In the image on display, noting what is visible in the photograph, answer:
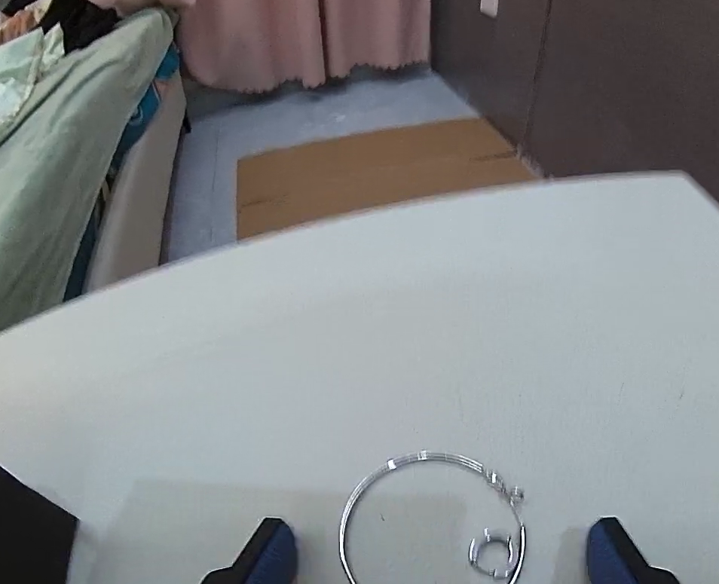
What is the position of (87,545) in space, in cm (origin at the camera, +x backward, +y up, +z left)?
(-11.5, -7.3, 9.3)

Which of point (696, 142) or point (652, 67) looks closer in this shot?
point (696, 142)

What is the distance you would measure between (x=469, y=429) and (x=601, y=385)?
4.8 centimetres

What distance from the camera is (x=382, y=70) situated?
157.2 centimetres

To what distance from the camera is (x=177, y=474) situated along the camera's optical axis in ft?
0.43

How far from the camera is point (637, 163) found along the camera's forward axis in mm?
665

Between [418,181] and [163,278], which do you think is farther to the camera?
[418,181]

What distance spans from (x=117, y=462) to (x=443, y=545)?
110 mm

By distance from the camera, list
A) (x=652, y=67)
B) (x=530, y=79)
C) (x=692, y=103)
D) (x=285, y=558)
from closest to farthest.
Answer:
(x=285, y=558) < (x=692, y=103) < (x=652, y=67) < (x=530, y=79)

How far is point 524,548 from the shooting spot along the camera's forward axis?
0.335 ft

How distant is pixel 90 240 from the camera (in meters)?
0.54

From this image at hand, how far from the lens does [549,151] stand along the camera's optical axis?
935mm

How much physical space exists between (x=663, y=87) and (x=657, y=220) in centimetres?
56.5

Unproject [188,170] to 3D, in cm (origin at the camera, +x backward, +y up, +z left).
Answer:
(-120.2, 35.2, 47.7)

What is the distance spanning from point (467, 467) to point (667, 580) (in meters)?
0.07

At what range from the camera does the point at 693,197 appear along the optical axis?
201mm

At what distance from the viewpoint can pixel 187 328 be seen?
0.563ft

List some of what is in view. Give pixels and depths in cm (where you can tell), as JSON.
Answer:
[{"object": "thin silver bangle", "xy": [430, 540]}, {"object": "white table", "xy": [509, 328], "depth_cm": 15.4}, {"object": "small silver ring", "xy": [494, 553]}]
